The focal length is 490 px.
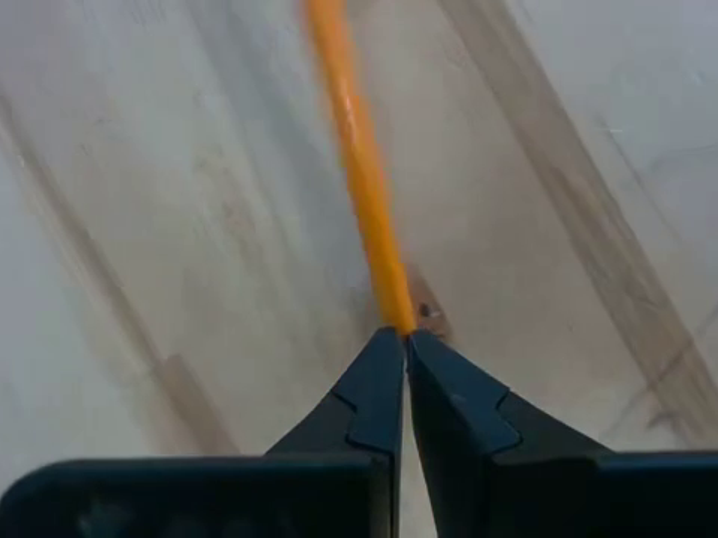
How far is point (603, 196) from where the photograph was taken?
10.2 centimetres

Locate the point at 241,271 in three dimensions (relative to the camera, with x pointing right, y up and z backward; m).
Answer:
(-0.029, -0.001, -0.121)

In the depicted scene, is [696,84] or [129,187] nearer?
[696,84]

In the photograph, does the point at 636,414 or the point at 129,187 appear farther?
the point at 129,187

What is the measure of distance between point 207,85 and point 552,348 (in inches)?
4.00

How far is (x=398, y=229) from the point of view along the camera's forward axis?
0.112 meters

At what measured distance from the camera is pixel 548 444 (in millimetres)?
60

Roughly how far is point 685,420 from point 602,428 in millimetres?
17

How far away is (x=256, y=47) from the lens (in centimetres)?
11.5

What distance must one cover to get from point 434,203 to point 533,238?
0.023 metres

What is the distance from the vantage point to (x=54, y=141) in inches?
5.09

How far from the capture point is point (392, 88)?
0.109 metres

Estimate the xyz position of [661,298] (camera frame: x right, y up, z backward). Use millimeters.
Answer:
(64, -6, -101)

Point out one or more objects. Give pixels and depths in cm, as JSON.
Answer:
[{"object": "orange pencil", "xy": [356, 165], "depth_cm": 10.9}]

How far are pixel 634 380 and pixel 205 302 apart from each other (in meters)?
0.102

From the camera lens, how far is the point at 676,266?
100 millimetres

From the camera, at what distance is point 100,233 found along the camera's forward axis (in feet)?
0.424
